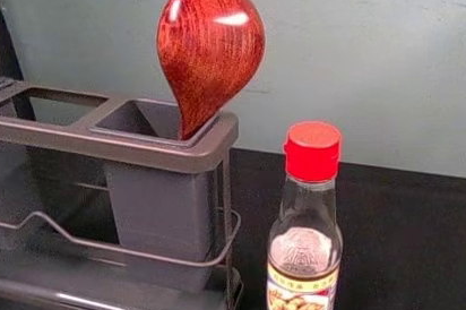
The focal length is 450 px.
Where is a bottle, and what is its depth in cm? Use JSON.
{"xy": [302, 285], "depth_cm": 26.6}
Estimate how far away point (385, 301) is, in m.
0.363
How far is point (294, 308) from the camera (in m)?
0.278
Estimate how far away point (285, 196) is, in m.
0.253
